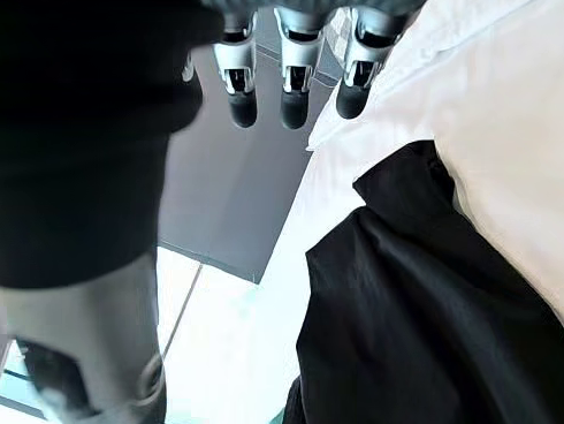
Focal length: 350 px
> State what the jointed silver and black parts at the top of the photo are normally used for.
Grasping and handling objects
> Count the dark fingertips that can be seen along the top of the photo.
There are three dark fingertips.
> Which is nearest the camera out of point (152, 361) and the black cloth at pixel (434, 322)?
Point (152, 361).
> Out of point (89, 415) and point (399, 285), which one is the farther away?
Point (399, 285).
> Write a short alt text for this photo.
A robot's wrist view of its metallic fingers near a black cloth lying on a white surface.
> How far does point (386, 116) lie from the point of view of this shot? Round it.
Around 55 cm.
